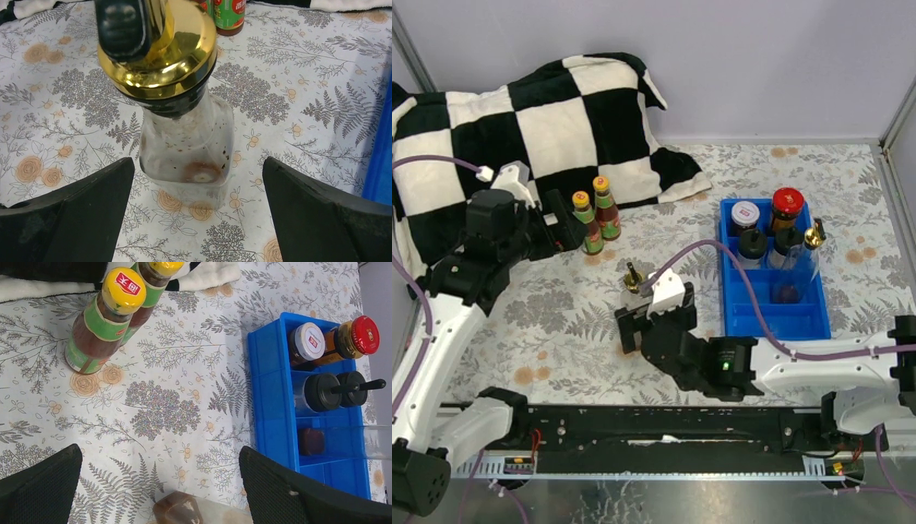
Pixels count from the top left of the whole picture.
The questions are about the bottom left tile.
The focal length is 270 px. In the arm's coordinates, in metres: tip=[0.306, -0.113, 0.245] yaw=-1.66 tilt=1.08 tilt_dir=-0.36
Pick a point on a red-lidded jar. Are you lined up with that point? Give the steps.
Red-lidded jar: pixel (358, 334)
Spot straight below the gripper: (83, 452)
Offset right in the image ≈ 0.395 m
Offset up in the image ≈ 0.187 m
Image right, in the arm's axes = (cos(yaw), sin(yaw)) = (cos(-1.66), sin(-1.66)) = (-0.089, -0.996)
Image up, in the arm's axes = (-sin(yaw), cos(yaw)) = (0.996, -0.089)
Move = offset right * image right + offset up * image up = 0.395 * (-0.089, -0.996) + 0.187 * (0.996, -0.089) = (0.151, -0.410) m
New position = tip + move = (0.306, -0.113) + (0.151, -0.410) = (0.457, -0.523) m
Distance to move = sqrt(0.151^2 + (-0.410)^2) = 0.437 m
Lined up (within 0.02 m)? 0.437 >= 0.02, so no
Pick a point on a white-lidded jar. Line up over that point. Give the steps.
White-lidded jar: pixel (308, 337)
Spot straight below the gripper: (83, 452)
Offset right in the image ≈ 0.325 m
Offset up in the image ≈ 0.183 m
Image right, in the arm's axes = (cos(yaw), sin(yaw)) = (cos(-1.66), sin(-1.66)) = (-0.089, -0.996)
Image up, in the arm's axes = (-sin(yaw), cos(yaw)) = (0.996, -0.089)
Move = offset right * image right + offset up * image up = 0.325 * (-0.089, -0.996) + 0.183 * (0.996, -0.089) = (0.153, -0.340) m
New position = tip + move = (0.306, -0.113) + (0.153, -0.340) = (0.459, -0.453) m
Distance to move = sqrt(0.153^2 + (-0.340)^2) = 0.373 m
Lined up to begin with (within 0.02 m)? 0.373 >= 0.02, so no
